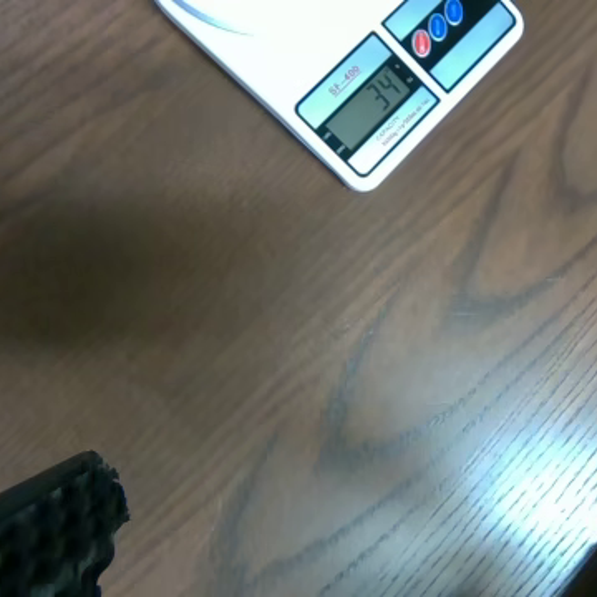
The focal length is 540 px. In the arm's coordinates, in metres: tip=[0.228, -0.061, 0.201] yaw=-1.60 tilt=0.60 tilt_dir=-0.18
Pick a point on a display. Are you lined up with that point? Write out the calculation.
Display: pixel (378, 98)
Spot straight below the gripper: (337, 409)
Gap right in the image: about 0.020 m
Gap up in the image: about 0.175 m
Image right, in the arm's axes = (cos(yaw), sin(yaw)) = (cos(-1.60), sin(-1.60)) = (-0.029, -1.000)
Image up, in the arm's axes = (-sin(yaw), cos(yaw)) = (1.000, -0.029)
Move = gap right * image right + gap up * image up = 0.020 * (-0.029, -1.000) + 0.175 * (1.000, -0.029) = (0.174, -0.025) m
New position = tip + move = (0.228, -0.061) + (0.174, -0.025) = (0.402, -0.086) m
Distance to move = sqrt(0.174^2 + (-0.025)^2) = 0.176 m
Lined up (within 0.02 m)? 0.176 >= 0.02, so no
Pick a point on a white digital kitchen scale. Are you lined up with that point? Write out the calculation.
White digital kitchen scale: pixel (360, 67)
Spot straight below the gripper: (337, 409)
Gap right in the image: about 0.009 m
Gap up in the image: about 0.192 m
Image right, in the arm's axes = (cos(yaw), sin(yaw)) = (cos(-1.60), sin(-1.60)) = (-0.029, -1.000)
Image up, in the arm's axes = (-sin(yaw), cos(yaw)) = (1.000, -0.029)
Move = gap right * image right + gap up * image up = 0.009 * (-0.029, -1.000) + 0.192 * (1.000, -0.029) = (0.192, -0.015) m
New position = tip + move = (0.228, -0.061) + (0.192, -0.015) = (0.420, -0.076) m
Distance to move = sqrt(0.192^2 + (-0.015)^2) = 0.193 m
Lined up (within 0.02 m)? 0.193 >= 0.02, so no
